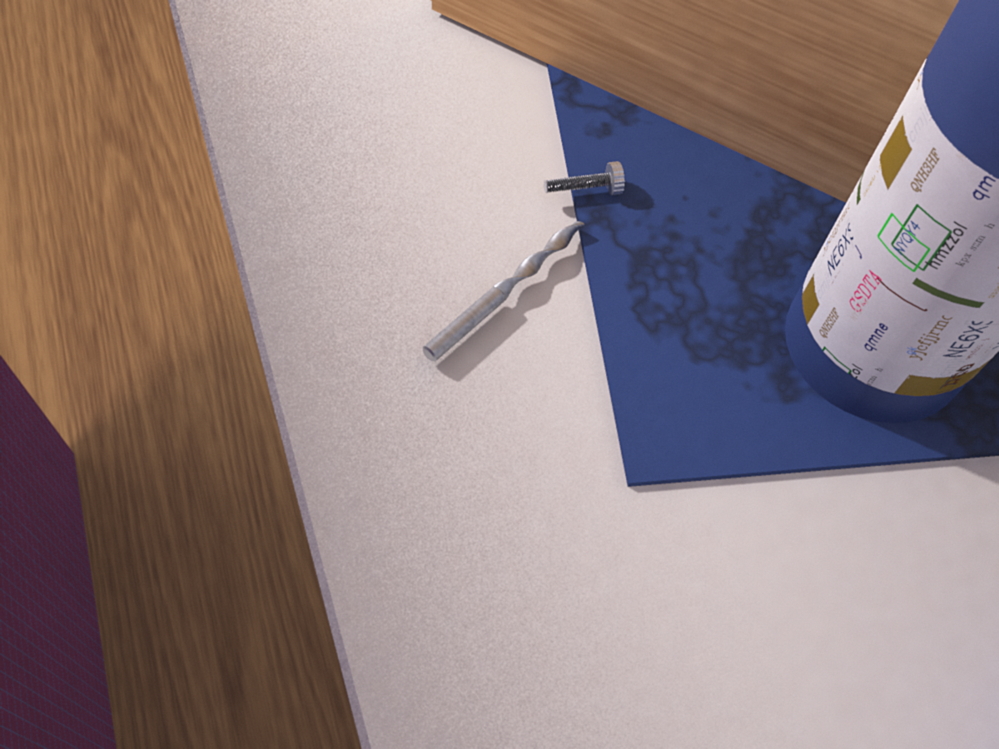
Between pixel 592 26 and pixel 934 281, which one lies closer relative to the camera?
pixel 934 281

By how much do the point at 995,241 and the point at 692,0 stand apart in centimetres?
11.8

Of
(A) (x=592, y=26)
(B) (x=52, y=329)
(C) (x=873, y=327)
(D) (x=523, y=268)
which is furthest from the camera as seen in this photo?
(B) (x=52, y=329)

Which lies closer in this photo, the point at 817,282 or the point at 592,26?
the point at 817,282

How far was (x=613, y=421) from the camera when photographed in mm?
257

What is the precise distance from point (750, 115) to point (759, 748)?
0.176 meters

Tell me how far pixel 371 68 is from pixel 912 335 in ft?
0.613

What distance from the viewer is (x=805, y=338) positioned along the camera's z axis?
257 mm

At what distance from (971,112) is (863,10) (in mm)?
80

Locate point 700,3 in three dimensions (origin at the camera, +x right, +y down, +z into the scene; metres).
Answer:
(0.055, -0.102, 0.271)

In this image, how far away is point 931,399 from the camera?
24.9 centimetres

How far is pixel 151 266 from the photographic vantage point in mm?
1155

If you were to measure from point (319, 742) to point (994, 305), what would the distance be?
0.822 meters

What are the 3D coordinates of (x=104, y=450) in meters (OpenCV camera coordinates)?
(-0.416, 0.080, 1.035)

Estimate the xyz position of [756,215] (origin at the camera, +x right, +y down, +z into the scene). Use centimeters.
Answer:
(7.6, -4.7, 29.2)

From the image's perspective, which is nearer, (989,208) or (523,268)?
(989,208)

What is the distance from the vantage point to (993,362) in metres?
0.270

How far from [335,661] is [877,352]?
0.796 metres

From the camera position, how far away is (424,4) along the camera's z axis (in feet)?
1.094

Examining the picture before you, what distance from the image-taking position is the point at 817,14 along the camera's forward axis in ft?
0.835

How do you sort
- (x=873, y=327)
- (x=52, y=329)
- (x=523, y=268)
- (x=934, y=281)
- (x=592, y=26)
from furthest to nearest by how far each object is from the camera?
(x=52, y=329)
(x=592, y=26)
(x=523, y=268)
(x=873, y=327)
(x=934, y=281)

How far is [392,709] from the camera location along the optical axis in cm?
21.8

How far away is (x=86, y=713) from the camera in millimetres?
825
